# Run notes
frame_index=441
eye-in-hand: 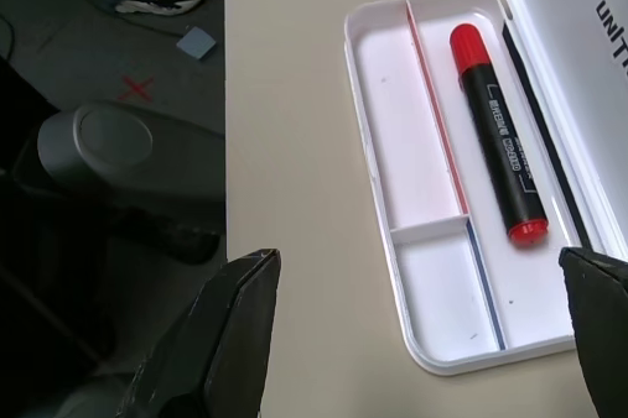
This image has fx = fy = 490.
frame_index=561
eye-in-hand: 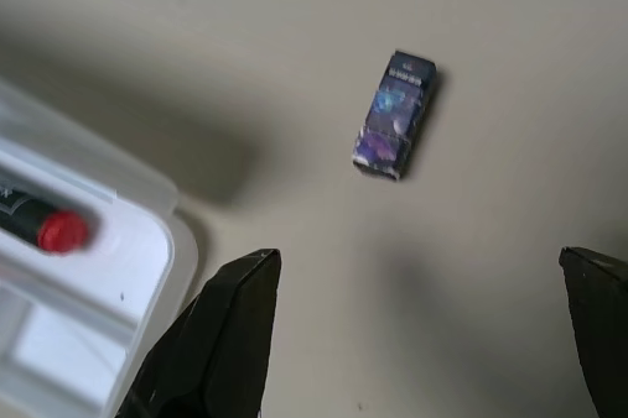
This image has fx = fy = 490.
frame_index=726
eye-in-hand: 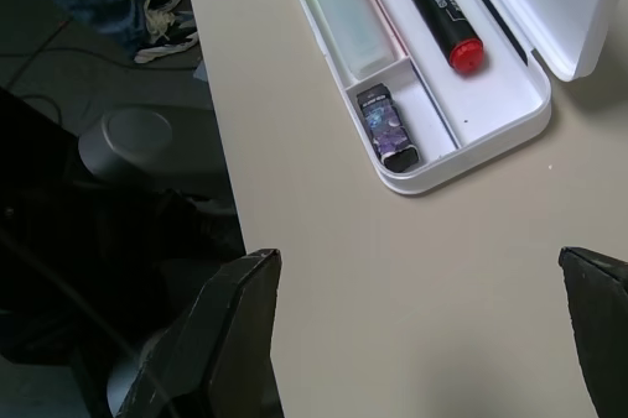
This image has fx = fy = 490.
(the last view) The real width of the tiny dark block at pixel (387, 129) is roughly 17 mm.
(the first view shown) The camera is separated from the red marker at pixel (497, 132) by 229 mm.
